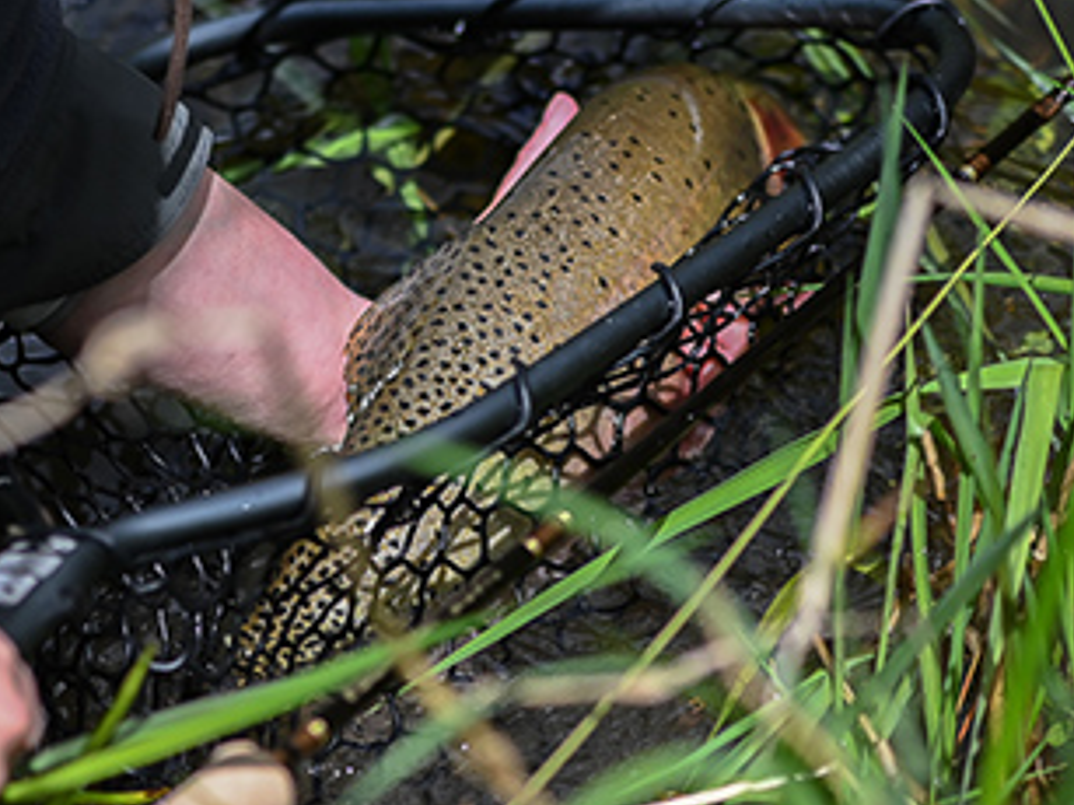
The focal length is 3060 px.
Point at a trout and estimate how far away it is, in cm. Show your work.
Position in the image: (505, 327)
Endpoints: (253, 677), (708, 75)
Size in the image = sqrt((708 - 253)**2 + (677 - 75)**2) = 755 px
Real size ~ 28.6 cm
Depth = focal length * real size / size in the image = 3060 * 28.6 / 755 = 115.9 cm
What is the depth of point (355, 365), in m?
1.171
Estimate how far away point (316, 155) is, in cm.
135.8
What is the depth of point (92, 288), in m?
1.134
